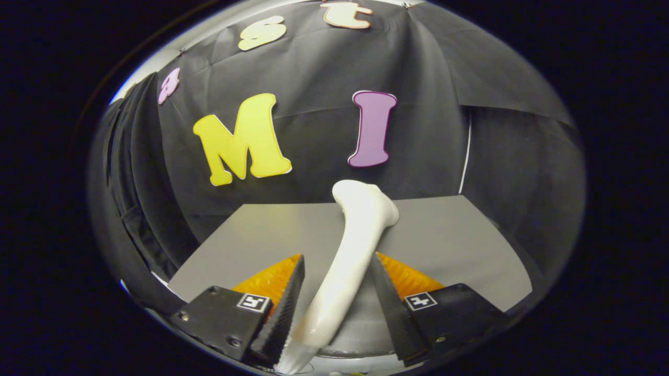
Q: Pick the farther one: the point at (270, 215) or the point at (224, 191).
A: The point at (224, 191).
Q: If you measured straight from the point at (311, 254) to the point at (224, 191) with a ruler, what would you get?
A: Approx. 55.1 centimeters.
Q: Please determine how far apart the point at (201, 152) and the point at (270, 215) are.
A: Approx. 48.3 centimeters.
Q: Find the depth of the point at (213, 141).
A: Approx. 45.0 centimeters.
